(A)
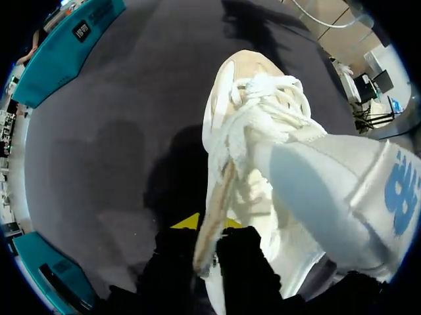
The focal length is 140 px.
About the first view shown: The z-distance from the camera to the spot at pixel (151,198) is 5.9 inches.
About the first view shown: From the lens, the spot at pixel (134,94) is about 6.1 inches away.
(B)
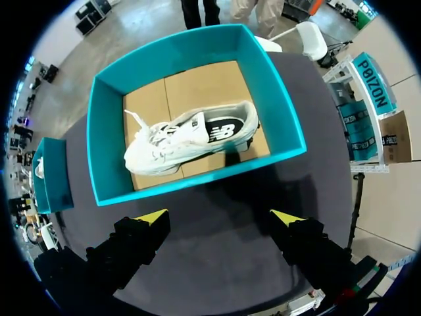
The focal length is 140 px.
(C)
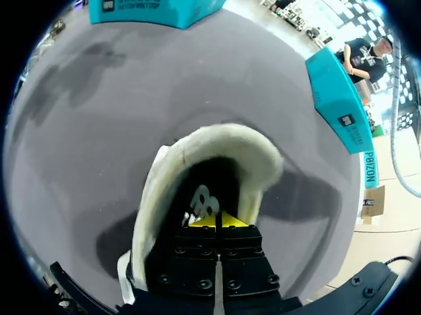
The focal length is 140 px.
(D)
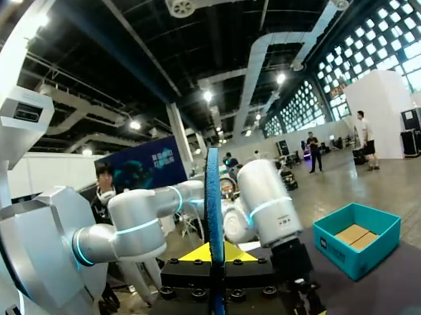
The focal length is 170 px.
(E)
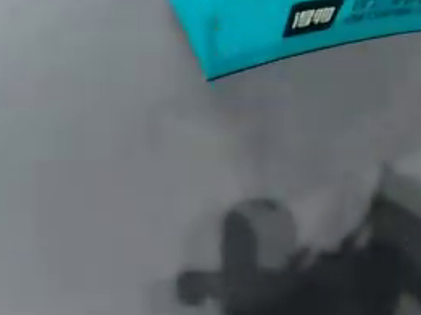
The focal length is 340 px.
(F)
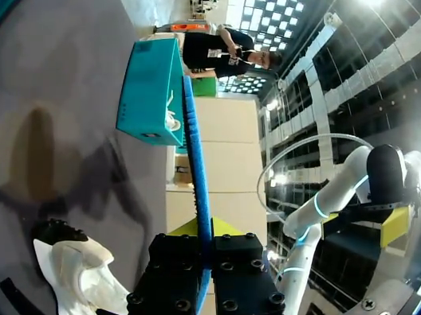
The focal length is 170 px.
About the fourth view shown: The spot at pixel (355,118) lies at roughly 164.3 inches from the camera.
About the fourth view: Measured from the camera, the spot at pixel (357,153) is 161.8 inches away.
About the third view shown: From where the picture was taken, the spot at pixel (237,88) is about 8.3 inches away.
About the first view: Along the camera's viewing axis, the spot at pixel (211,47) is 6.7 inches out.
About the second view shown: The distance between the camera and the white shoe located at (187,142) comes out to 7.9 inches.
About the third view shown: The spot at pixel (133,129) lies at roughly 5.7 inches from the camera.
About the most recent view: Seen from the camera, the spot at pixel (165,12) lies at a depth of 108.3 inches.
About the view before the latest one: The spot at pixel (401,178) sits 12.6 inches from the camera.
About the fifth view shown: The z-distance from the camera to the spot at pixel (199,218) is 12.3 inches.
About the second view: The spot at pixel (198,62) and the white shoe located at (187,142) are 10.0 inches apart.
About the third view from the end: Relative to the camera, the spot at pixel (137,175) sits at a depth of 72.7 inches.
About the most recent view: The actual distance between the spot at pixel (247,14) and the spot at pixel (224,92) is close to 164.1 inches.
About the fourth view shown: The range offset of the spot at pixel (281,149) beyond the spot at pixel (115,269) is 190.9 inches.
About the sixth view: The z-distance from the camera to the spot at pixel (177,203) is 88.1 inches.
